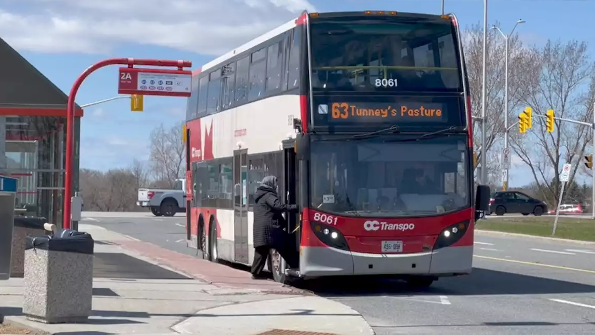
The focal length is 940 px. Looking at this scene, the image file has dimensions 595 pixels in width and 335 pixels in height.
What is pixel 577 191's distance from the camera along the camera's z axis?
79.1m

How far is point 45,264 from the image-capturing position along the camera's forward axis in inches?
411

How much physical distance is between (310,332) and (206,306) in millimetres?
2439

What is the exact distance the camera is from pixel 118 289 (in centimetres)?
1440

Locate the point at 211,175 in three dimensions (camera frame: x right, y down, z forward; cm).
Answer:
(-189, 18, 2062)

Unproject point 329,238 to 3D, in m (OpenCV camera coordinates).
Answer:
(0.49, 1.08, 14.18)

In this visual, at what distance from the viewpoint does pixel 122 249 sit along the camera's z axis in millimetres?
25334

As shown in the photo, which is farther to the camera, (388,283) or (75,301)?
(388,283)

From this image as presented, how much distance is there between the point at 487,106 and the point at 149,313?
155 ft

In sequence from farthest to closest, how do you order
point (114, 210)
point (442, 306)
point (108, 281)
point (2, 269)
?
point (114, 210), point (108, 281), point (442, 306), point (2, 269)

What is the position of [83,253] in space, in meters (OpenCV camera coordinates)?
(-2.43, 0.97, 10.63)

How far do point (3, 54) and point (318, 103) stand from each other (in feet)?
17.6

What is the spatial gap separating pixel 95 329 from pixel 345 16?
675 cm

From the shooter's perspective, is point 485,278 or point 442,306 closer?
point 442,306

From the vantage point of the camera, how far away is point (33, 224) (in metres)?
15.5

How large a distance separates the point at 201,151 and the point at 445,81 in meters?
8.33

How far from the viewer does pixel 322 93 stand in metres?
14.4

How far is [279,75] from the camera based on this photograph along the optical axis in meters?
15.8

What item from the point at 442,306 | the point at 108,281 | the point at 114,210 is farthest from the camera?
the point at 114,210

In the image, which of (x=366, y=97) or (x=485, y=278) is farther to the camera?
(x=485, y=278)

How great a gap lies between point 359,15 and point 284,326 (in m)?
5.75

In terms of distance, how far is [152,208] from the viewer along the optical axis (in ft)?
175

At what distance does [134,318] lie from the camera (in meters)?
11.4
